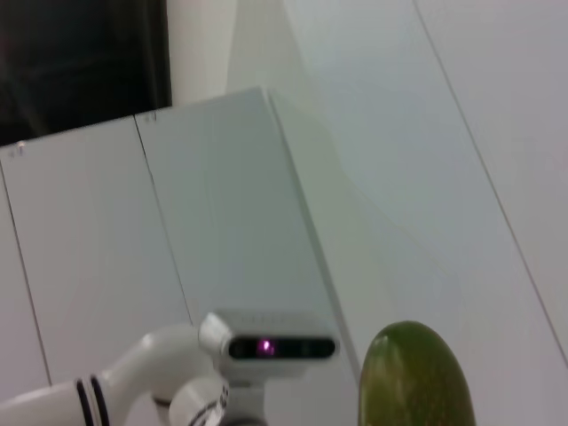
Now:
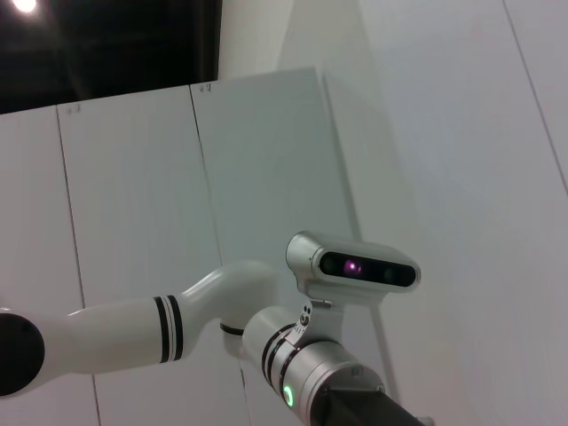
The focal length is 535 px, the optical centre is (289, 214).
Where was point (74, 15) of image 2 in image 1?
[18, 46]
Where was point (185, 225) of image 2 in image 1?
[144, 262]
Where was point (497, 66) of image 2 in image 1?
[428, 91]
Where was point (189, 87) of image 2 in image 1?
[134, 118]
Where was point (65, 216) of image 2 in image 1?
[17, 266]
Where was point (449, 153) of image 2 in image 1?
[394, 176]
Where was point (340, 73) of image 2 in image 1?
[285, 94]
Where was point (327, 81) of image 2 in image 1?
[274, 101]
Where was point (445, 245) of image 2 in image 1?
[401, 265]
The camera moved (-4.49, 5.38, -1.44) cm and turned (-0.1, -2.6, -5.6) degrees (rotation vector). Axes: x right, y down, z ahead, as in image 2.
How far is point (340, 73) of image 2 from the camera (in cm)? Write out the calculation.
Match in image 1: (285, 94)
Lens distortion: small
With the camera's turn undone = (285, 94) rotated by (0.1, 2.6, 5.6) degrees = (321, 94)
Parallax in y = 94 − 73 = 21 px
Pixels from centre = 94 − 214 = -120 px
Depth = (focal length × move down − pixels from centre × move ahead) ÷ parallax = (535 × 5.38 − (-120) × (-1.44)) ÷ 21 = (2878.3 − 172.8) ÷ 21 = 2705.5 ÷ 21 = 128.8 cm
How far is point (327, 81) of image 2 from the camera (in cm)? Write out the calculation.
Match in image 1: (274, 101)
Lens distortion: small
With the camera's turn undone = (274, 101) rotated by (0.1, 2.6, 5.6) degrees = (309, 100)
Parallax in y = 100 − 81 = 19 px
Pixels from centre = 100 − 214 = -114 px
Depth = (focal length × move down − pixels from centre × move ahead) ÷ parallax = (535 × 5.38 − (-114) × (-1.44)) ÷ 19 = (2878.3 − 164.16) ÷ 19 = 2714.14 ÷ 19 = 142.8 cm
